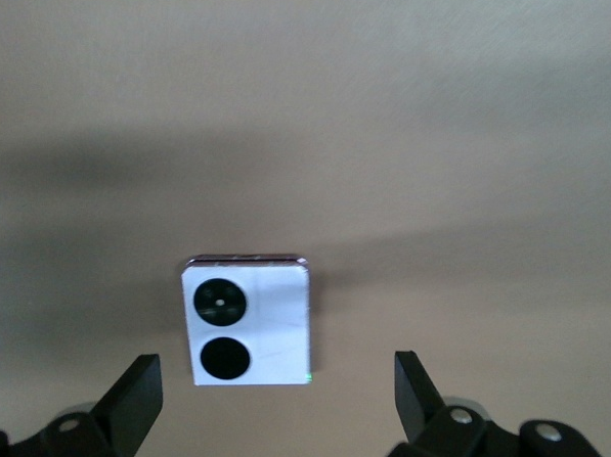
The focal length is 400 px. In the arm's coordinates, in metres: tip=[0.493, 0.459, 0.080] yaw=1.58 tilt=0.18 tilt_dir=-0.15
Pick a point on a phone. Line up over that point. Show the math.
Phone: pixel (246, 301)
Spot straight below the gripper: (287, 287)
Gap right in the image ≈ -0.024 m
Gap up in the image ≈ -0.009 m
Image right, in the arm's axes = (cos(yaw), sin(yaw)) = (cos(1.58), sin(1.58)) = (-0.009, 1.000)
Image up, in the arm's axes = (-sin(yaw), cos(yaw)) = (-1.000, -0.009)
Move = gap right × image right + gap up × image up = -0.024 × (-0.009, 1.000) + (-0.009) × (-1.000, -0.009) = (0.009, -0.024) m
Goal = tip + move = (0.493, 0.459) + (0.009, -0.024) = (0.502, 0.435) m
Length of the move = √(0.009² + (-0.024)²) = 0.026 m
Lined up already (within 0.02 m)? 0.026 ≥ 0.02, so no
